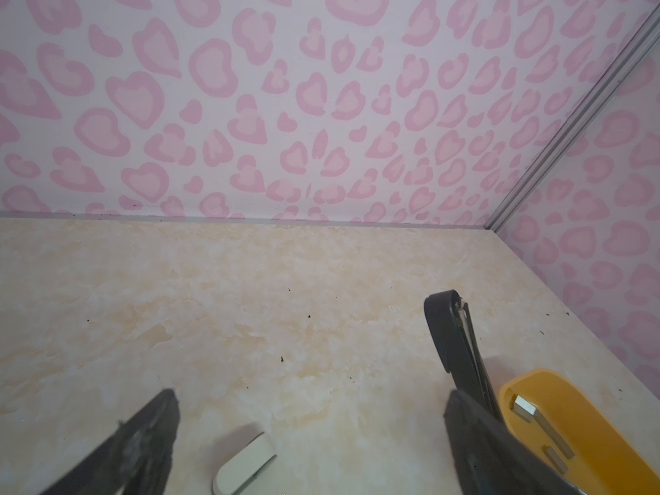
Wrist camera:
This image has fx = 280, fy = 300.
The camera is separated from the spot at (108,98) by thirty-eight centimetres.
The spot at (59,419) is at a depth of twenty-six centimetres.
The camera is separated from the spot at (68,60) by thirty-four centimetres.
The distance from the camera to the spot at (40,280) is thirty-five centimetres.
